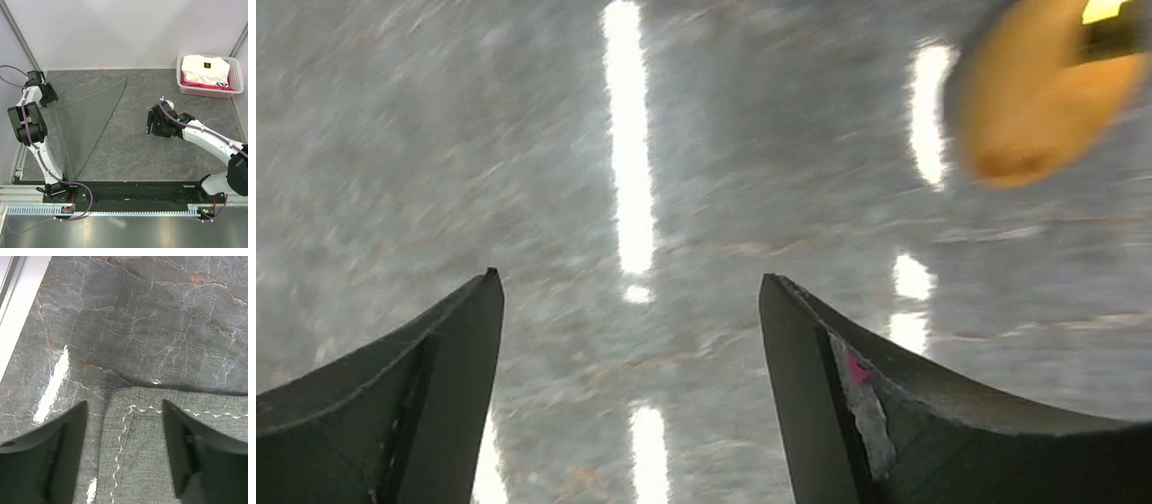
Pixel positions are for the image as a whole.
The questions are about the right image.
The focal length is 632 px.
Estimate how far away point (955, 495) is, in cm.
6.0
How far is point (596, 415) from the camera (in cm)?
29.0
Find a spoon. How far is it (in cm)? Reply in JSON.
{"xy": [1037, 100], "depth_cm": 17.6}
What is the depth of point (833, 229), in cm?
22.9
